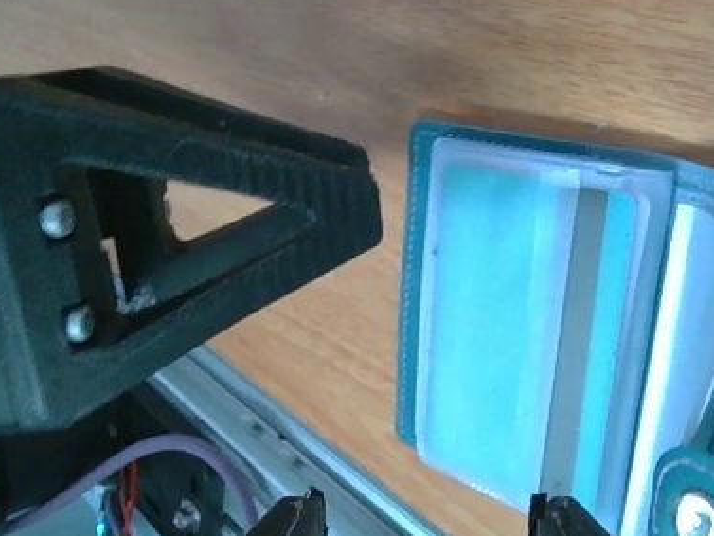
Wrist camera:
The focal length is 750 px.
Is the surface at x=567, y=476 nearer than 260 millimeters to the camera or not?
yes

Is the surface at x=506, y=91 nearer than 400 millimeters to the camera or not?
yes

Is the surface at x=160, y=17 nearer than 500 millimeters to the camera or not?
yes

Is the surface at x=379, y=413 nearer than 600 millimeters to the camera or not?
yes

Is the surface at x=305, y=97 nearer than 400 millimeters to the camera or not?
yes

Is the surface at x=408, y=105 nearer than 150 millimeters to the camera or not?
no

